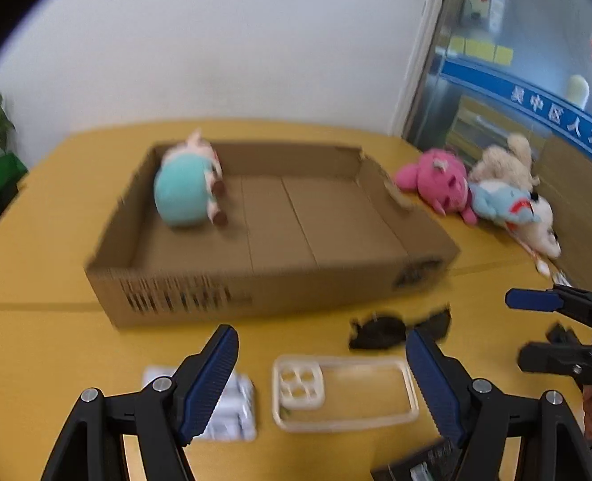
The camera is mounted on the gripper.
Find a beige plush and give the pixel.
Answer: x=505, y=164
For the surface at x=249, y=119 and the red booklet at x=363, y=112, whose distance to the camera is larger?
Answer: I'd need a view that shows the red booklet, and this one doesn't.
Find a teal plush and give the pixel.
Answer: x=186, y=190
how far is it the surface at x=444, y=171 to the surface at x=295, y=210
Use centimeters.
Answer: around 34.2 cm
